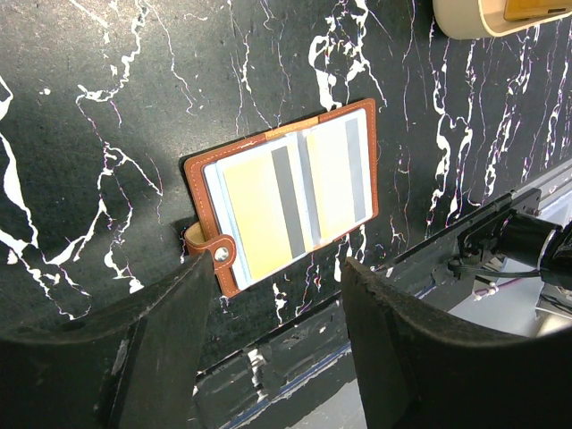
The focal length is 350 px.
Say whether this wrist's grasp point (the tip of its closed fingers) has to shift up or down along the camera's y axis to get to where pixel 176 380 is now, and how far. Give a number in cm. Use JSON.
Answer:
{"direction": "down", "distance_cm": 2.8}

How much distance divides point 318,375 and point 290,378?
3.5 cm

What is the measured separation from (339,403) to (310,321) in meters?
0.139

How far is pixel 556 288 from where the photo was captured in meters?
0.687

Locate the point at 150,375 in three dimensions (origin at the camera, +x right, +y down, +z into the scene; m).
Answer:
(-0.030, 0.037, 0.080)

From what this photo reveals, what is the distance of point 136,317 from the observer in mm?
81

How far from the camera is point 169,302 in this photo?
0.094 meters

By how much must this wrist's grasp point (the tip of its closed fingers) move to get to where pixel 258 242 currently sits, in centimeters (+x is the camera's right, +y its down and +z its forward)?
(-1.3, -0.1, 9.3)

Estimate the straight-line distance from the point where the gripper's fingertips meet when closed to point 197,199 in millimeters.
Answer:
84

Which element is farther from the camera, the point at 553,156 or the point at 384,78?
the point at 553,156

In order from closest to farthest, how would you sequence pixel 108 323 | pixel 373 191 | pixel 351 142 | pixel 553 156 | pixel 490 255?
pixel 108 323 → pixel 351 142 → pixel 373 191 → pixel 490 255 → pixel 553 156

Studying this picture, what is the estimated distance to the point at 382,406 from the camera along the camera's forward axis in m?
0.089

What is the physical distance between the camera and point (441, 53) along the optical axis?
12.07 inches

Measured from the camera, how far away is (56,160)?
0.556ft

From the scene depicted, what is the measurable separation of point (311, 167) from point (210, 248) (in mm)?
94

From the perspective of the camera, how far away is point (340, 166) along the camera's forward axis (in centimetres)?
26.5

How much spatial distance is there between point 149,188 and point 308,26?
0.471ft

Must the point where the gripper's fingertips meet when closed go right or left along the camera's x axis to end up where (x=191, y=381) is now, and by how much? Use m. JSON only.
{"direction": "left", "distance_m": 0.028}

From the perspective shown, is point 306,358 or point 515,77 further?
point 515,77

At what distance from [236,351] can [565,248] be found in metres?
0.388

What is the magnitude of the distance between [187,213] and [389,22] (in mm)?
206

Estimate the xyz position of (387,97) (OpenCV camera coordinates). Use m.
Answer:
(0.088, -0.097, 0.285)

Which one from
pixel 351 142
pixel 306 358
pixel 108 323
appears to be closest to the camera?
pixel 108 323

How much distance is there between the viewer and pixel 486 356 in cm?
4.5

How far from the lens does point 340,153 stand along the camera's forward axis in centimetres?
26.1

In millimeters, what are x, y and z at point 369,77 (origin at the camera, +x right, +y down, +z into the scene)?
(69, -107, 267)

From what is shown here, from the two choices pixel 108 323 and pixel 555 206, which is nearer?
pixel 108 323
